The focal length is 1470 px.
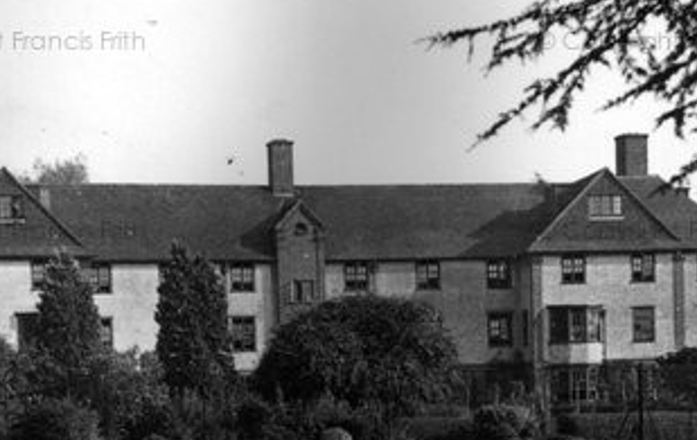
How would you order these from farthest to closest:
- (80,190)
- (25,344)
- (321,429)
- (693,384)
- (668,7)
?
(80,190), (25,344), (693,384), (321,429), (668,7)

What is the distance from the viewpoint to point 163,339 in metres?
54.1

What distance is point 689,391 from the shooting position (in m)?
45.3

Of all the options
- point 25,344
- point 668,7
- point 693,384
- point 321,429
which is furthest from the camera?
point 25,344

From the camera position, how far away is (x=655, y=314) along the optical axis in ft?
211

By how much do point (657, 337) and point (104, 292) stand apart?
944 inches

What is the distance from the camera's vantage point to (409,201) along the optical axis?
67.3 m

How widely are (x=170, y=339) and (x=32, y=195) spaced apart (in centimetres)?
1113

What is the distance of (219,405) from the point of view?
38.0 m

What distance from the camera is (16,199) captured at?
6030 centimetres

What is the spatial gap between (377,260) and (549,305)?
25.2ft

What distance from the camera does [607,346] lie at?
63.5m

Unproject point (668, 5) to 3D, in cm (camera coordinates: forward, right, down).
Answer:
(626, 137, -92)

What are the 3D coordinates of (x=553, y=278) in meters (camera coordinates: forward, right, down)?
(63.31, 8.89, 2.54)

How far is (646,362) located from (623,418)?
869 inches

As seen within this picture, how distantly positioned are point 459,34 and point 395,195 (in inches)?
2442

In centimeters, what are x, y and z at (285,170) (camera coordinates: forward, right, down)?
(6653, -286, -224)

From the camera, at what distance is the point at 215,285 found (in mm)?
55319

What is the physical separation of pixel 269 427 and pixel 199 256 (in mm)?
20405

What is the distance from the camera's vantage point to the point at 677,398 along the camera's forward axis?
148 feet

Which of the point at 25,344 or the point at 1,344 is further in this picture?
the point at 25,344

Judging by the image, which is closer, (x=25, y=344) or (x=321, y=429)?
(x=321, y=429)
